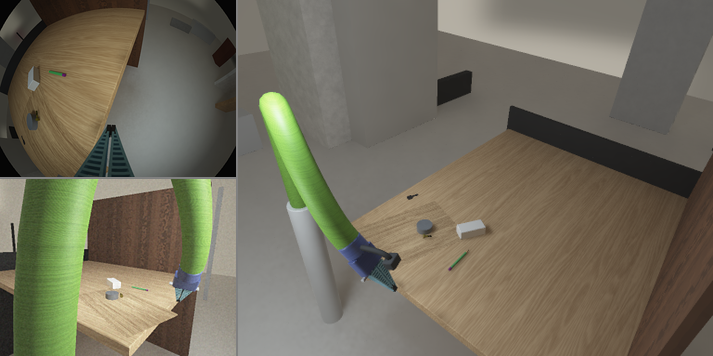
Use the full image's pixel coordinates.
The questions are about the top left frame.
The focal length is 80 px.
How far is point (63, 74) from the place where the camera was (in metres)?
0.168

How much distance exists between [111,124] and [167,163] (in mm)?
783

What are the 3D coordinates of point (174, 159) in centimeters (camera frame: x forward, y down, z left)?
(48.5, 77.1, -61.5)

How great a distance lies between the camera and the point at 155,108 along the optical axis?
710 millimetres

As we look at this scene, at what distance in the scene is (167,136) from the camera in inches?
23.68

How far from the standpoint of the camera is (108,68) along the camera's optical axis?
0.167m

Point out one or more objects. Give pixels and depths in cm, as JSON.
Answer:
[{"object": "block", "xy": [33, 79], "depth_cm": 15.6}, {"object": "cylinder", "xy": [33, 121], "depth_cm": 12.4}, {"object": "pencil", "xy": [57, 73], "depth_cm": 17.3}]

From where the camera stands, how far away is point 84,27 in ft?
0.826

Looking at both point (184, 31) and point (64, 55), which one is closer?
point (64, 55)

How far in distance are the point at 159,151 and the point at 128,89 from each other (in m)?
0.720

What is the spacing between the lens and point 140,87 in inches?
31.31

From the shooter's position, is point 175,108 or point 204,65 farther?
point 204,65

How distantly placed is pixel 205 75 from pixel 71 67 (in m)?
1.629

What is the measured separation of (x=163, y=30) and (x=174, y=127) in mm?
1605

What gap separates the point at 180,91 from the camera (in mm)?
732

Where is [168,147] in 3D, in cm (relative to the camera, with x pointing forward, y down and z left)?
(55.9, 58.8, -50.7)

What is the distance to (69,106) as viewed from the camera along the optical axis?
14.8cm

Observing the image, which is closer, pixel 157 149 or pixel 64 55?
pixel 64 55
